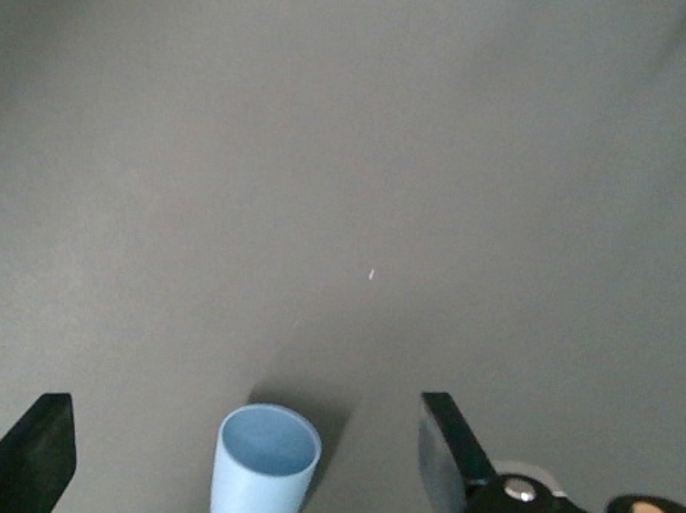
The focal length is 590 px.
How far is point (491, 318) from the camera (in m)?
0.45
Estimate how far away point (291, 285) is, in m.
0.46
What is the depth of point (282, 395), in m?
0.48
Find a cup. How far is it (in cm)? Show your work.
Pixel: (261, 489)
Opposite edges: (213, 470), (304, 501)
Size in the image = √((304 - 213)² + (501 - 470)²) = 96 px
True size ≈ 6.6 cm
Depth = focal length × true size / size in the image = 590 × 6.6 / 96 = 40.6 cm
